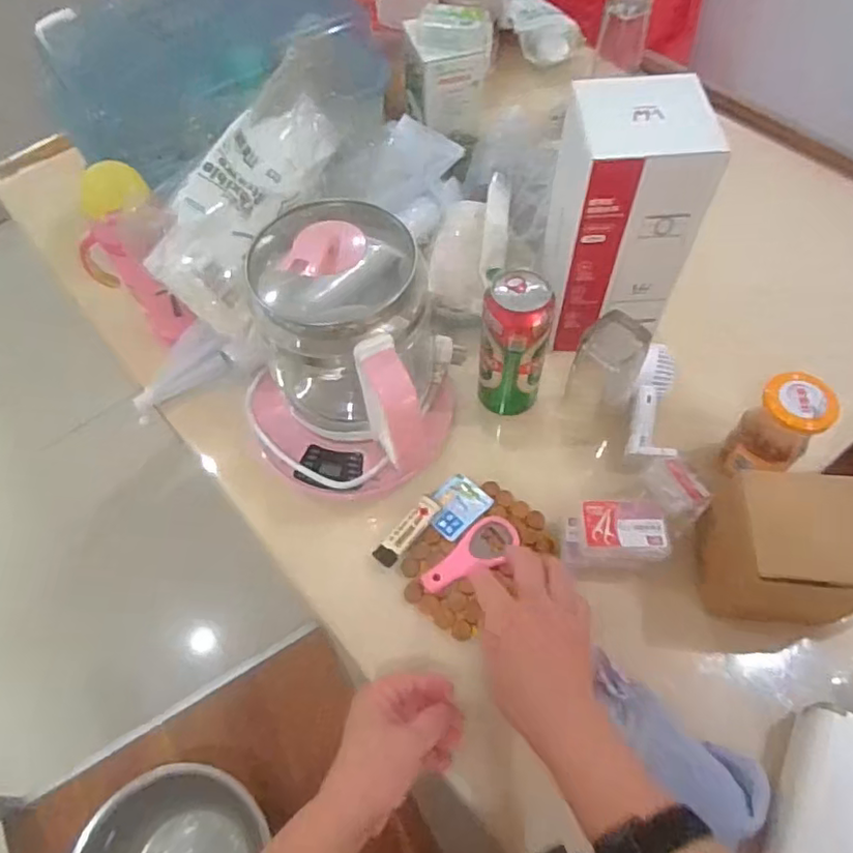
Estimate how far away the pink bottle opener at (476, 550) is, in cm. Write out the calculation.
Edges: (431, 594), (507, 520)
Real size: about 9.9 cm
Apparent size = sqrt((507 - 431)^2 + (594 - 520)^2) = 106 px
Focal length: about 620 px
Depth = focal length * real size / apparent size = 620 * 9.9 / 106 = 57.9 cm
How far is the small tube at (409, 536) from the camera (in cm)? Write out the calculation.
Edges: (434, 499), (378, 563)
Real size: about 8.1 cm
Apparent size = sqrt((434 - 378)^2 + (563 - 499)^2) = 85 px
Depth = focal length * real size / apparent size = 620 * 8.1 / 85 = 59.1 cm
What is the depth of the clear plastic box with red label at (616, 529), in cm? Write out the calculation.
Edges: (563, 537), (669, 534)
Real size: about 9.6 cm
Apparent size = sqrt((669 - 563)^2 + (537 - 534)^2) = 106 px
Depth = focal length * real size / apparent size = 620 * 9.6 / 106 = 56.2 cm
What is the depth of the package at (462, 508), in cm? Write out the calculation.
Edges: (434, 529), (478, 485)
Real size: about 6.1 cm
Apparent size = sqrt((478 - 434)^2 + (529 - 485)^2) = 62 px
Depth = focal length * real size / apparent size = 620 * 6.1 / 62 = 61.0 cm
